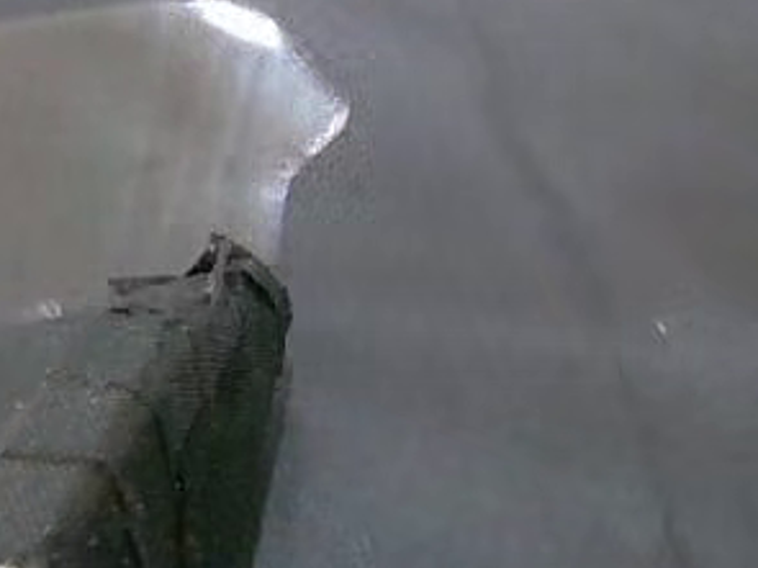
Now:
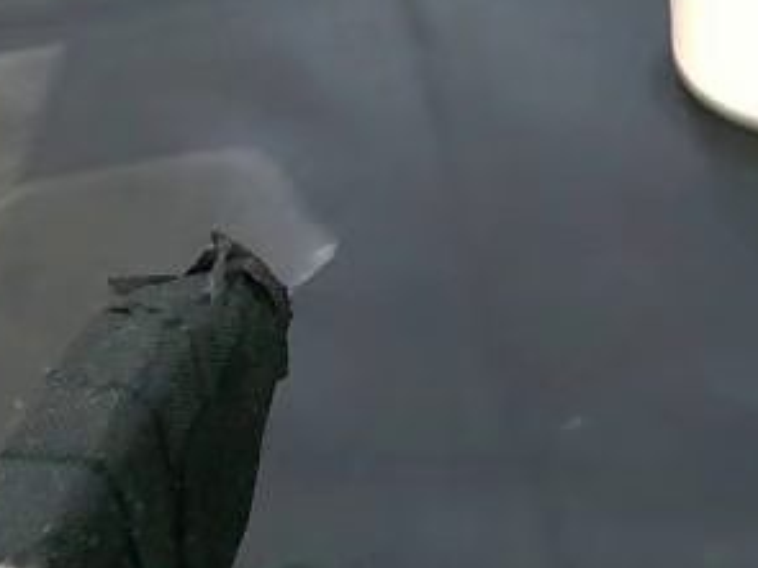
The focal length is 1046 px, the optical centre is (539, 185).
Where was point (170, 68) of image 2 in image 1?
out of view
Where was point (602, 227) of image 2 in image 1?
[671, 102]
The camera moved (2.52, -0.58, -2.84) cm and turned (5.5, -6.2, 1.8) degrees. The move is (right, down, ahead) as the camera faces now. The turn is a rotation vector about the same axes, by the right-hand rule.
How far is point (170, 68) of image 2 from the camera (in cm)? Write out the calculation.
In image 1: out of view, so can't triangulate
Depth ≈ 23.0 cm
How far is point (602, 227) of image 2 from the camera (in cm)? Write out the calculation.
In image 1: (671, 102)
Lens distortion: small
Corrected for the turn = (671, 102) rotated by (-5.5, 6.2, -1.8) degrees = (786, 196)
Parallax in x = 786 - 602 = 184 px
Pixels from centre = 786 - 539 = 247 px
Depth = (focal length · move right - pixels from centre · move ahead) / parallax = (1046 · 2.52 - 247 · (-2.84)) / 184 = (2635.92 - (-701.48)) / 184 = 3337.4 / 184 = 18.1 cm
